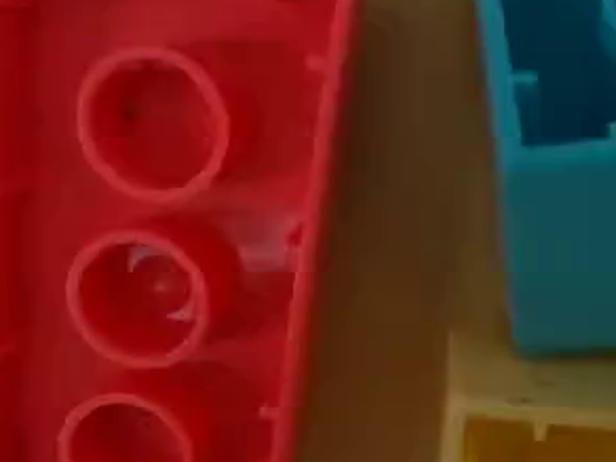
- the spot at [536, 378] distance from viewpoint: 7.2 cm
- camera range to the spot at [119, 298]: 8.6 cm
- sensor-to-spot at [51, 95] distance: 8.5 cm
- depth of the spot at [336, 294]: 9.3 cm
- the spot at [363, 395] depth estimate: 9.5 cm
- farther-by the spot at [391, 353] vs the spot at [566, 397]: 2.6 cm
